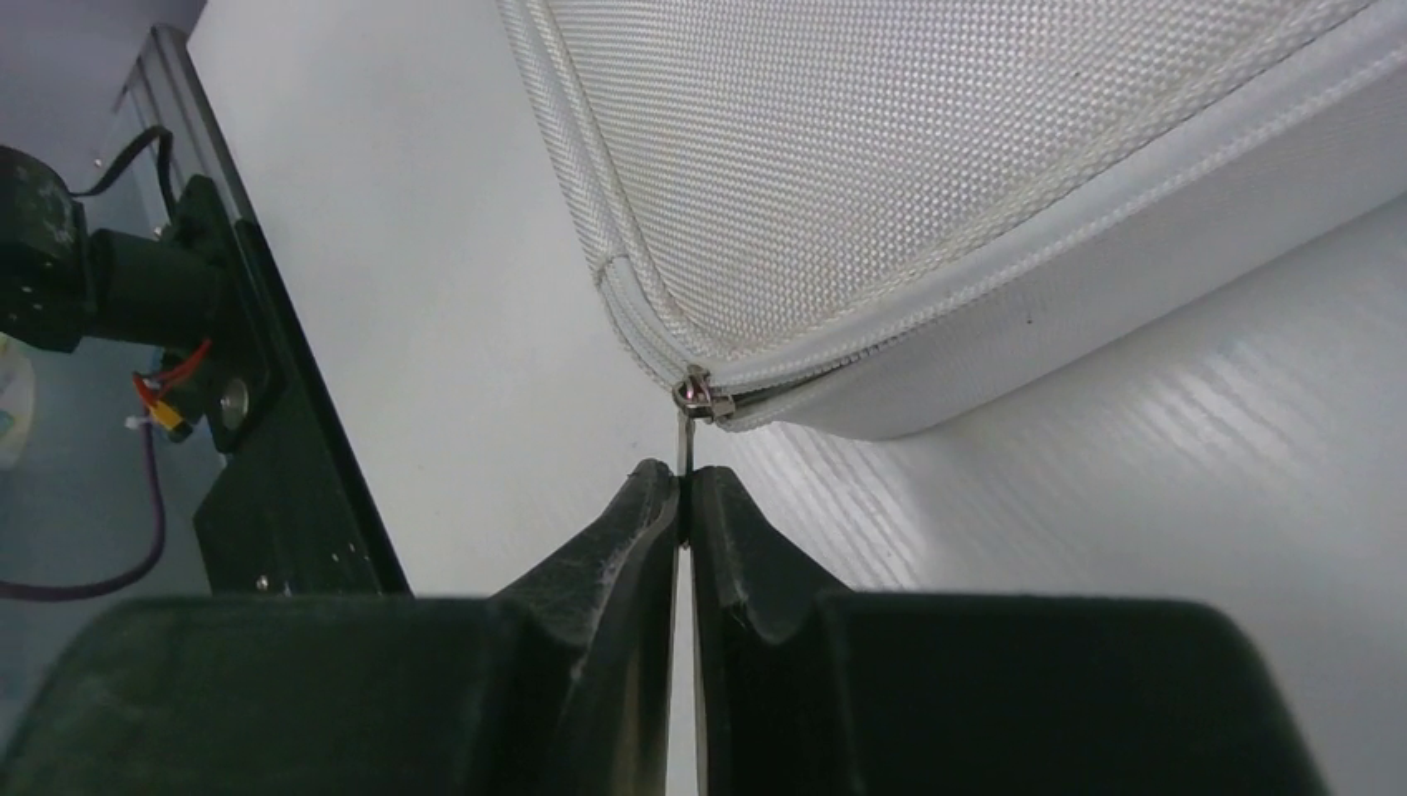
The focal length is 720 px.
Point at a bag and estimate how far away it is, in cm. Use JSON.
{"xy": [906, 191], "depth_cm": 12.2}
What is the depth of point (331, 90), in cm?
41.1
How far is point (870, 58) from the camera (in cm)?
12.8
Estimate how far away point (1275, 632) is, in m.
0.155
